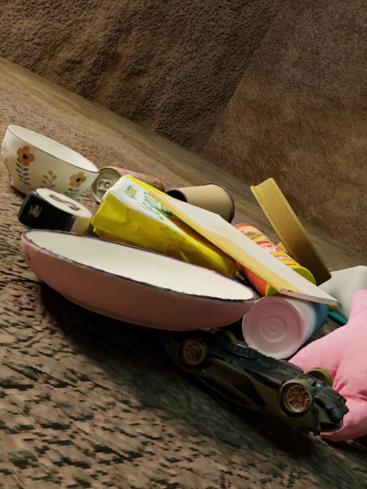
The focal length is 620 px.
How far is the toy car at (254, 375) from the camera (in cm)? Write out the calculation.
Edges: (161, 336), (347, 412)
Real size across the line of sight ≈ 15.6 cm
Size in the image = sqrt((347 - 161)^2 + (412 - 336)^2) = 201 px
Distance = focal length * real size / size in the image = 620 * 15.6 / 201 = 48.1 cm
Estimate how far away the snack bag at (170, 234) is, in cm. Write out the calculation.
Edges: (90, 222), (237, 267)
Real size across the line of sight ≈ 18.0 cm
Size in the image = sqrt((237 - 90)^2 + (267 - 222)^2) = 154 px
Distance = focal length * real size / size in the image = 620 * 18.0 / 154 = 72.5 cm
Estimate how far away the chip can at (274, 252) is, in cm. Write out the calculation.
Edges: (240, 223), (313, 283)
Real size across the line of sight ≈ 14.0 cm
Size in the image = sqrt((313 - 240)^2 + (283 - 223)^2) = 94 px
Distance = focal length * real size / size in the image = 620 * 14.0 / 94 = 92.3 cm
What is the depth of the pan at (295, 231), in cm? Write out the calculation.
Edges: (261, 182), (321, 283)
Real size across the line of sight ≈ 20.5 cm
Size in the image = sqrt((321 - 261)^2 + (283 - 182)^2) = 117 px
Distance = focal length * real size / size in the image = 620 * 20.5 / 117 = 108.6 cm
